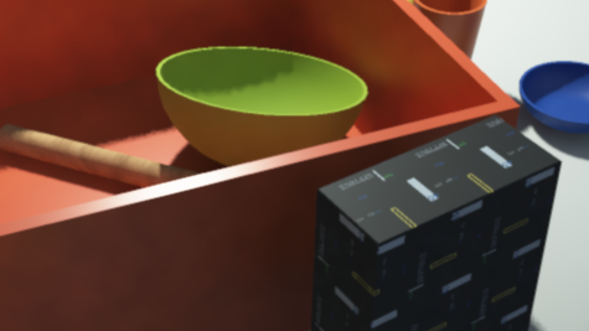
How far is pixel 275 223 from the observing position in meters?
0.808

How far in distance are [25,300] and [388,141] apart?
0.274 meters

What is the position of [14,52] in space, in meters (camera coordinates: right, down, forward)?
(-0.272, -0.109, 1.084)

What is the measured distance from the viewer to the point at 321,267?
731mm

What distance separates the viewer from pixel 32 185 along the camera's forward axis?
1.019 m

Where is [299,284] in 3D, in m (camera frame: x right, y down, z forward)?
(0.004, 0.089, 0.855)

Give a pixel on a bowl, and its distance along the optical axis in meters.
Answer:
(257,92), 1.104 meters

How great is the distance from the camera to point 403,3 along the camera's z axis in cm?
96.0

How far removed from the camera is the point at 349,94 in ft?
3.468

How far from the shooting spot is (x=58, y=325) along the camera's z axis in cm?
77.8

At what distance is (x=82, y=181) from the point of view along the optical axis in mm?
1025

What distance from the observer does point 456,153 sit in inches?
28.85
